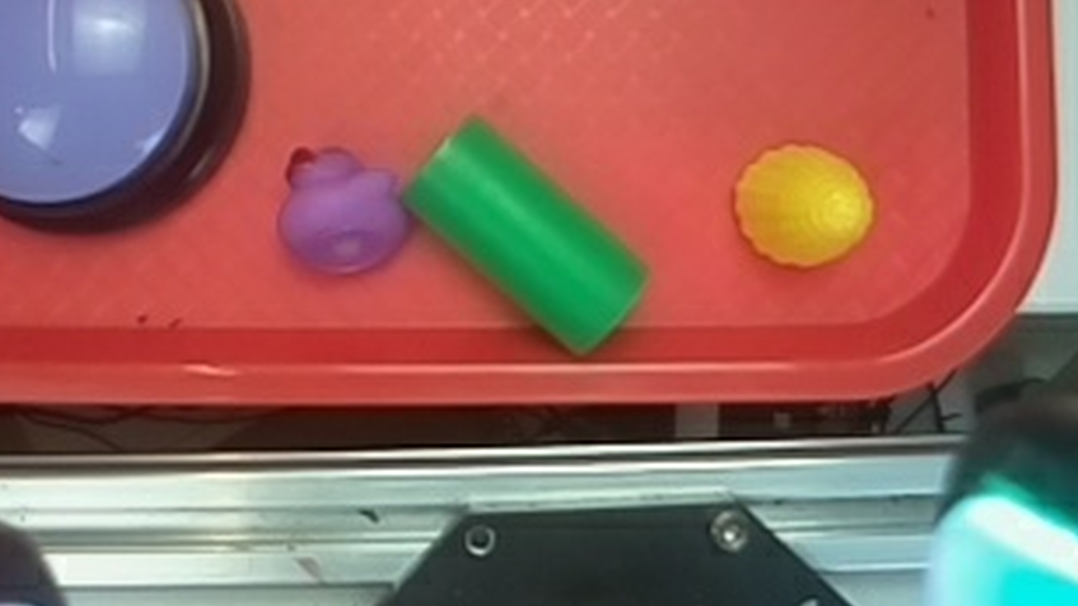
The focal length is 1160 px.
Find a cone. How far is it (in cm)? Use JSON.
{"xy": [803, 204], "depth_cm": 29.1}
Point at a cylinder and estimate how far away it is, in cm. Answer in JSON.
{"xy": [533, 236], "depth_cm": 28.1}
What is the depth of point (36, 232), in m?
0.304
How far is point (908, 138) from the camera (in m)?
0.311
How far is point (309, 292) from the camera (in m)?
0.305
